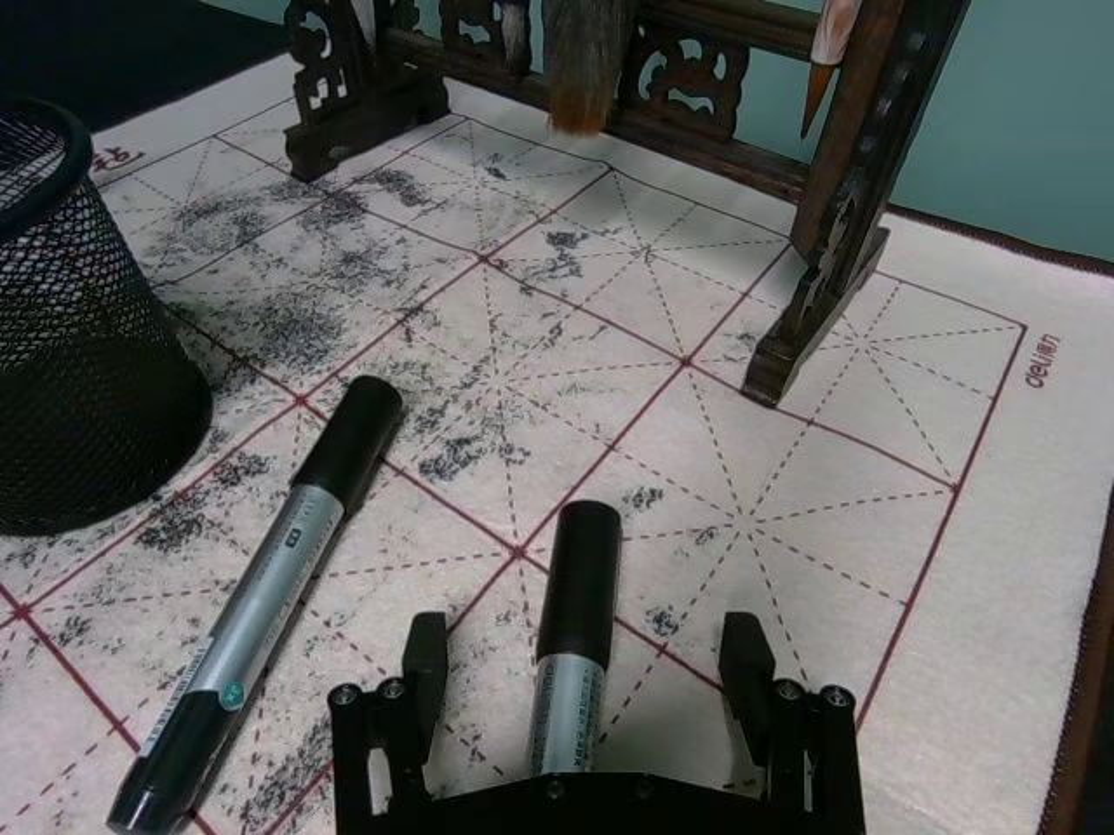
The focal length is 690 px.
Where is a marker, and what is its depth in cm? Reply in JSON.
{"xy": [164, 781], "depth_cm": 14.8}
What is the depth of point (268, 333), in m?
0.263
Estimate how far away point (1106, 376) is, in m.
0.247
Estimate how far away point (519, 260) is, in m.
0.293
